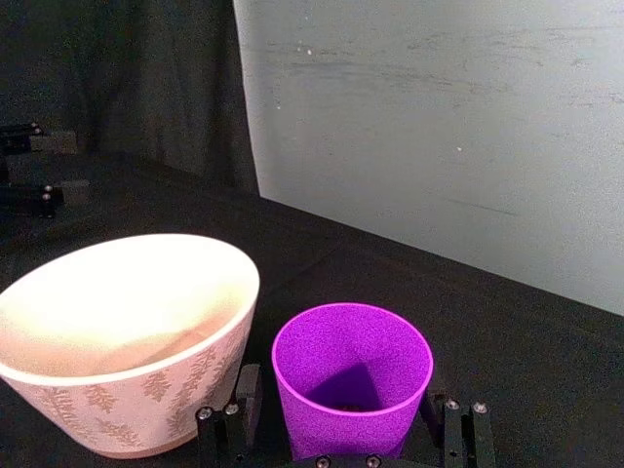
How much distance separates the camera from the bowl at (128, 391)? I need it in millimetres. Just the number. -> 154
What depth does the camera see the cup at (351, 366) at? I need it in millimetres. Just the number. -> 163
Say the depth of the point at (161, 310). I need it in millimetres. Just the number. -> 269
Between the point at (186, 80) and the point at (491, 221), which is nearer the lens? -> point at (491, 221)
